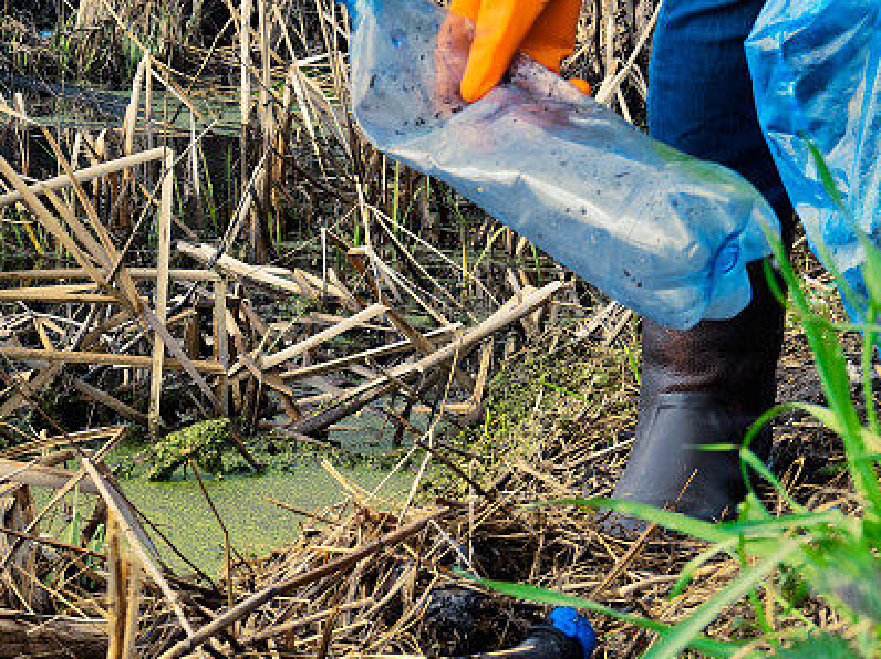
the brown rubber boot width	0.3ft
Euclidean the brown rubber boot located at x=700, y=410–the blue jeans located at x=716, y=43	0.9ft
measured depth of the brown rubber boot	5.8ft
